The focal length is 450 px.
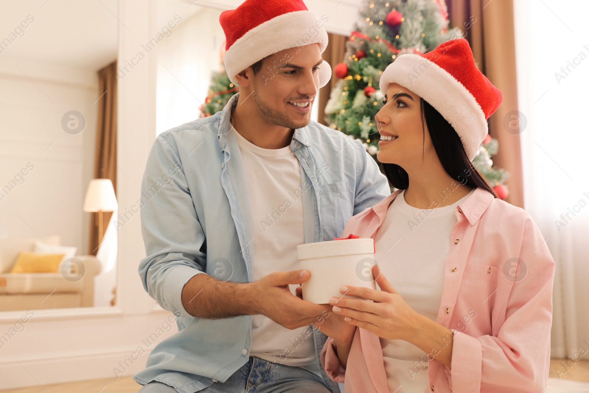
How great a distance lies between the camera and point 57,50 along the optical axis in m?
3.34

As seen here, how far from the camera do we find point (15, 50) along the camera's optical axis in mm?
3203

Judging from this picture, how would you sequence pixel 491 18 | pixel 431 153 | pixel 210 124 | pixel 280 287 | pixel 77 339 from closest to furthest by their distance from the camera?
pixel 280 287, pixel 431 153, pixel 210 124, pixel 77 339, pixel 491 18

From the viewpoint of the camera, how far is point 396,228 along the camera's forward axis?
53.9 inches

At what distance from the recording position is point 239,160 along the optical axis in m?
1.59

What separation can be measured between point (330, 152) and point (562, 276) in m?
2.54

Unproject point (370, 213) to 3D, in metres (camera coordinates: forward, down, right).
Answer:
(1.46, 0.05, 0.24)

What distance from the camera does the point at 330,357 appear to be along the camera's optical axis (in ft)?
4.46

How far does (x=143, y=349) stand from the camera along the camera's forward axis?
3.26m

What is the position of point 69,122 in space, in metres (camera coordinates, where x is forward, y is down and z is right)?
(3.32, -0.54, -1.65)

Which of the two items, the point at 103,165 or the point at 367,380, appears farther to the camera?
the point at 103,165

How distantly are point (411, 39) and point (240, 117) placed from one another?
184 cm

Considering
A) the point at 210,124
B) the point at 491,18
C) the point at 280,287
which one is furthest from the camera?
the point at 491,18

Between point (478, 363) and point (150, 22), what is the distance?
10.9 feet

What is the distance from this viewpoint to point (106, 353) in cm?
319

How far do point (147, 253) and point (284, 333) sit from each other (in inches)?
20.2

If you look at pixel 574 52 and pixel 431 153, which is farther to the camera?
pixel 574 52

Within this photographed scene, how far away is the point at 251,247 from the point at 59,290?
7.63 ft

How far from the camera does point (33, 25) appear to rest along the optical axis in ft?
10.6

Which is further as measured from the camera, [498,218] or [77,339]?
[77,339]

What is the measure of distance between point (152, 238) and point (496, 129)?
3.29 meters

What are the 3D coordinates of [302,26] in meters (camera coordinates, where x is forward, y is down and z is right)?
(1.60, -0.60, 0.03)

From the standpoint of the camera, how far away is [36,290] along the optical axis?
3.14 meters
